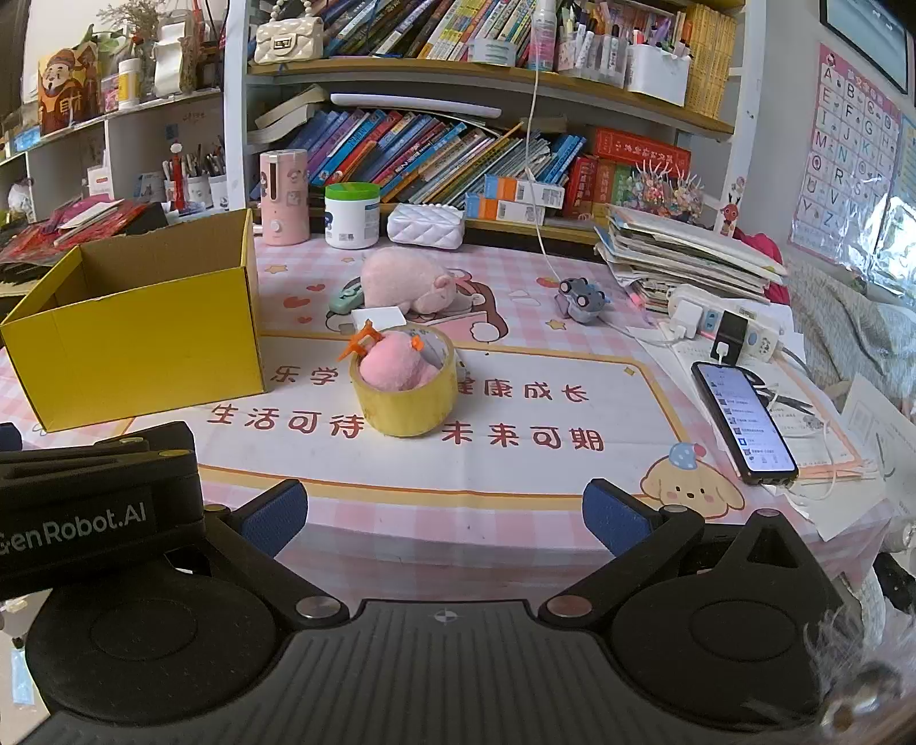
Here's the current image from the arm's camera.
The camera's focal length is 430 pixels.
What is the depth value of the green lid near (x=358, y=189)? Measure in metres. 0.644
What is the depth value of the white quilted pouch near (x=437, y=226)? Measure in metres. 0.662
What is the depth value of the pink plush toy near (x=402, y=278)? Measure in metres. 0.457
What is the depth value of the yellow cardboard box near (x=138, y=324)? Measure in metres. 0.271
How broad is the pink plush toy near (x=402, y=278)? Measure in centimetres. 7.1
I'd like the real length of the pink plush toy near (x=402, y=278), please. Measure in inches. 4.1
